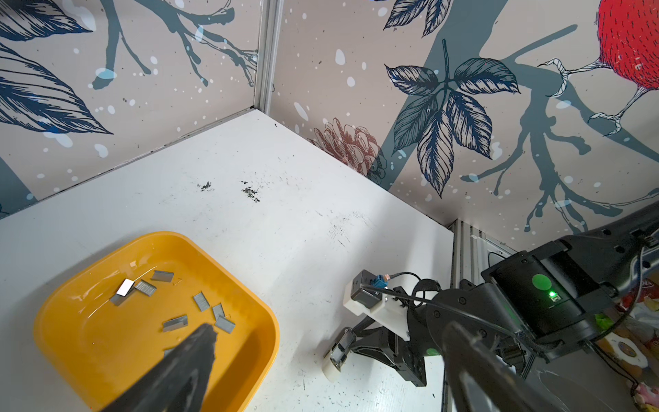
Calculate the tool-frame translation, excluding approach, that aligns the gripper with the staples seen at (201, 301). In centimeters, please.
left by 18.8; down by 19.7
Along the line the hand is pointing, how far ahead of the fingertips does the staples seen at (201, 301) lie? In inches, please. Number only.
7.5
